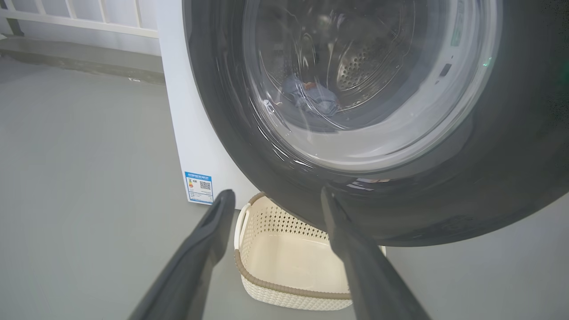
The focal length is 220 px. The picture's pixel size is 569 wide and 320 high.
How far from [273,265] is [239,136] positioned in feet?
1.05

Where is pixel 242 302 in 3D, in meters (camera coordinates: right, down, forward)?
(-0.084, 0.298, 0.434)

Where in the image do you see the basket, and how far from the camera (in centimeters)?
(290,258), 53.0 centimeters

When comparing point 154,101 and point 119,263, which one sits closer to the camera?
point 119,263

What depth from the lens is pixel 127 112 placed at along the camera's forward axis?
87.6 cm

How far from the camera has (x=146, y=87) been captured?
104.7 centimetres

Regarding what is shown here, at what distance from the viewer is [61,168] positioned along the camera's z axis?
613 millimetres

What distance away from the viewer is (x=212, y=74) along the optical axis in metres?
0.34

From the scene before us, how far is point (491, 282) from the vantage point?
0.54 m

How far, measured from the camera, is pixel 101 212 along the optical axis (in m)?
0.53

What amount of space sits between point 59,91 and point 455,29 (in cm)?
138.0

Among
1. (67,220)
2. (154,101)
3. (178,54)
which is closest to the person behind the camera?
(178,54)

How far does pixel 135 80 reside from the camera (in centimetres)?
105.8

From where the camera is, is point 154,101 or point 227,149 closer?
point 227,149

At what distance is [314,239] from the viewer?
1.877 feet

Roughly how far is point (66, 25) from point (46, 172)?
912 millimetres

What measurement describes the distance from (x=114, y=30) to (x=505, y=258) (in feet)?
5.94

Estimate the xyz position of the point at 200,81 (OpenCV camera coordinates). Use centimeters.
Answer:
(-13.5, -12.1, 34.8)
